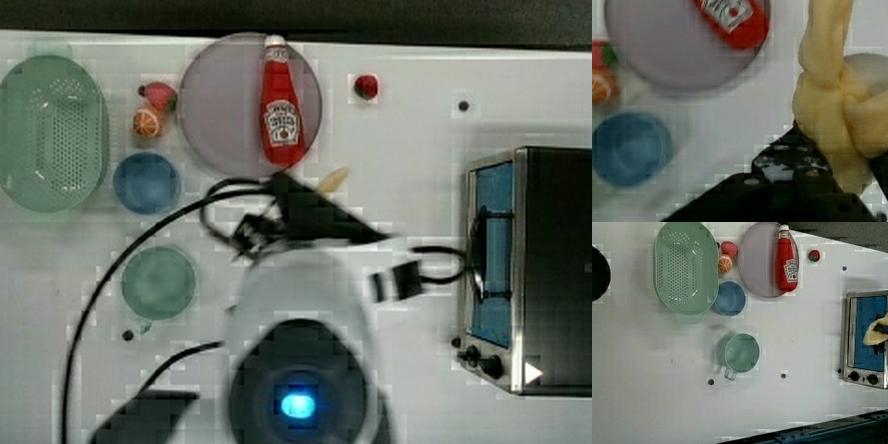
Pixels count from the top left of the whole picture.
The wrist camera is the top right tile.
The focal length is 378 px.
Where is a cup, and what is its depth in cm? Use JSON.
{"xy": [629, 147], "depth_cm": 53.8}
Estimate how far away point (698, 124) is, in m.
0.56
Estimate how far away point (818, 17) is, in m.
0.16
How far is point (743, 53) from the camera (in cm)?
54.4
